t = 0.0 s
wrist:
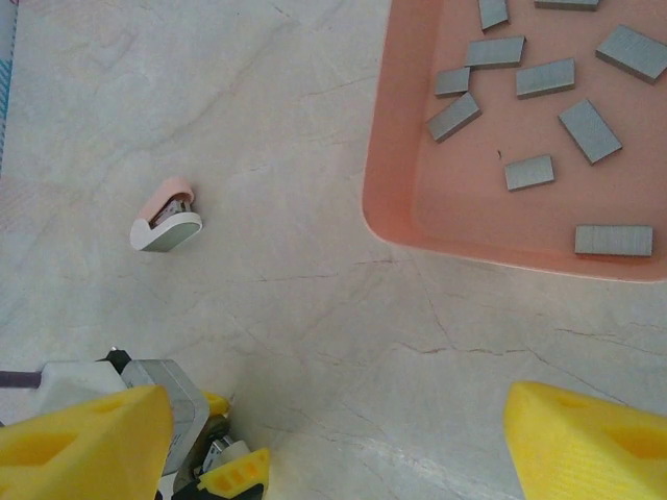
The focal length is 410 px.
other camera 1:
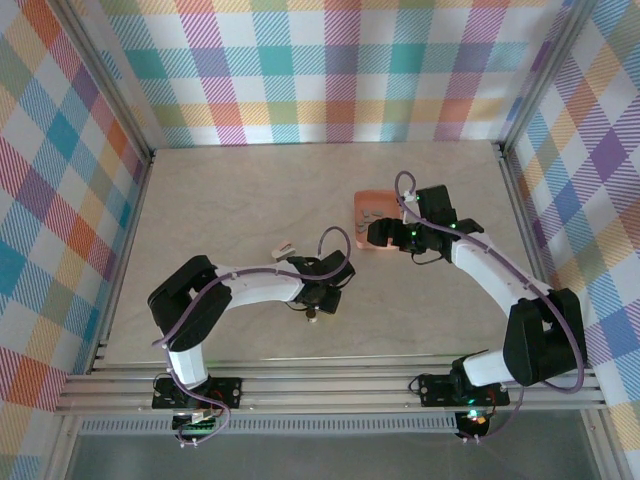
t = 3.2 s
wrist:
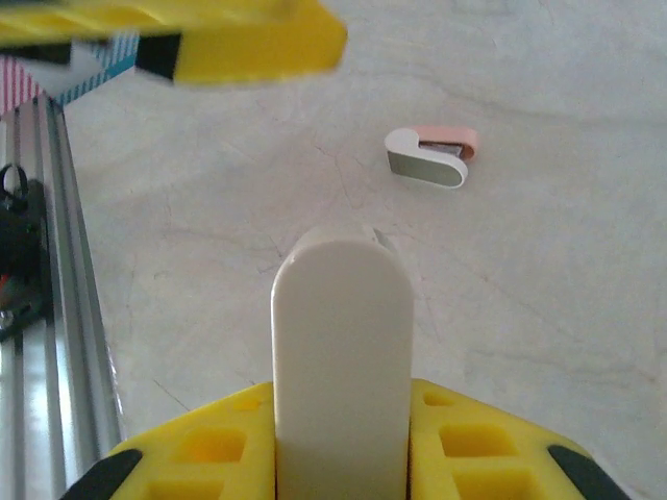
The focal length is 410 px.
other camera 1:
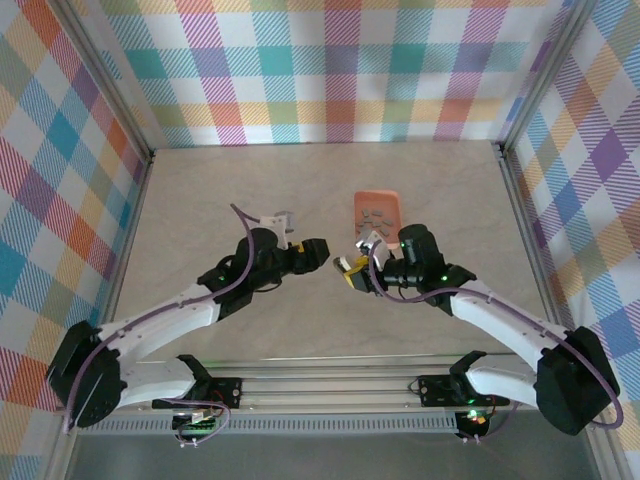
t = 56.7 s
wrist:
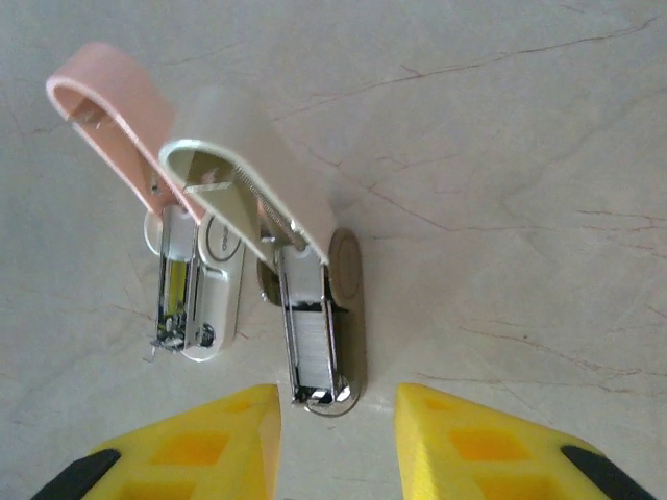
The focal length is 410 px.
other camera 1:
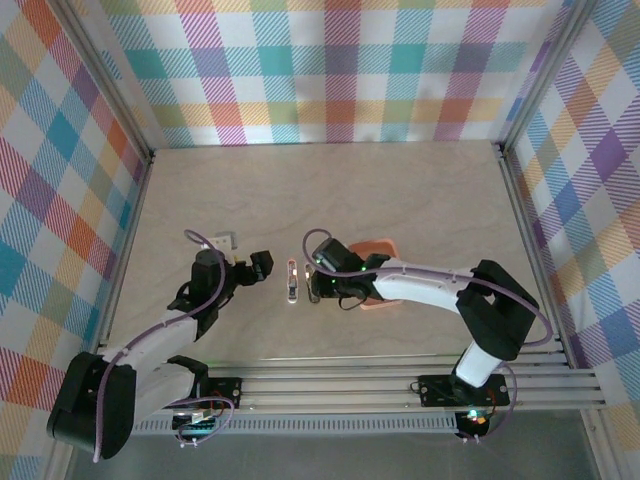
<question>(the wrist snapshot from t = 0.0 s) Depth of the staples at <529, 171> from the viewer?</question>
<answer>18.6 cm.</answer>
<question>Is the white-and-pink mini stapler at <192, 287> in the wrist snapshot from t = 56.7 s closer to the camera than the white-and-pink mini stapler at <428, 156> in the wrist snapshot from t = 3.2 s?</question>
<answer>Yep.</answer>
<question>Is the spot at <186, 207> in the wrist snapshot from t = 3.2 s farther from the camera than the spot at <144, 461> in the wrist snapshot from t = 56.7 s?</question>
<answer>Yep.</answer>
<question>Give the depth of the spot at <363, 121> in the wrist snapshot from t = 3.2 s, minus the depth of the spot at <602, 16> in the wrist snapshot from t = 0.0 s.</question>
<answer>19.3 cm.</answer>
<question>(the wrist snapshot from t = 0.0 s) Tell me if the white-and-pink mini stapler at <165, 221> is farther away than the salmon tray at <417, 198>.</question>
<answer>Yep.</answer>
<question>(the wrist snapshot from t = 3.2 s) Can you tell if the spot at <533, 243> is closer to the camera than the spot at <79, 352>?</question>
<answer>Yep.</answer>
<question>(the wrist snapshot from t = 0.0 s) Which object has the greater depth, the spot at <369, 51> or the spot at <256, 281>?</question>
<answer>The spot at <256, 281>.</answer>
